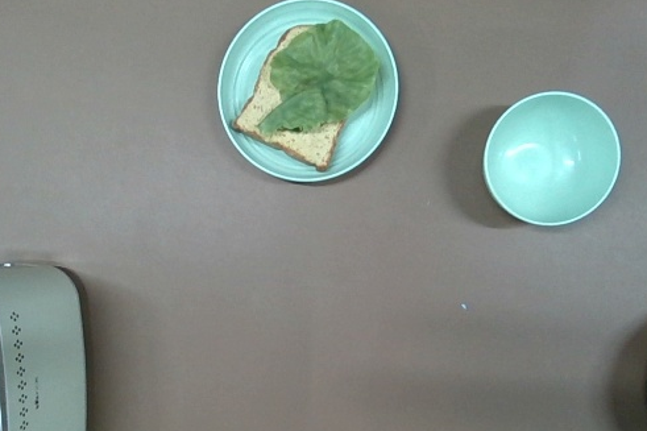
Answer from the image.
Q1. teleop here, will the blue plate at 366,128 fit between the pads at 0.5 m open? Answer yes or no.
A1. Yes.

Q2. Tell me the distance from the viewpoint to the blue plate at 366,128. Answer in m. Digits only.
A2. 0.571

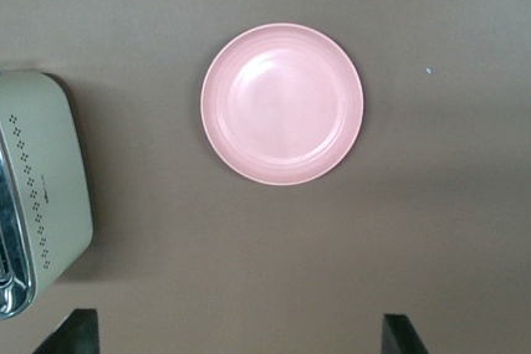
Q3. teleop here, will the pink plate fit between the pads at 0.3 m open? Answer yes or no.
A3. Yes.

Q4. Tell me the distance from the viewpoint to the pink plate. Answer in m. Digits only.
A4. 0.607

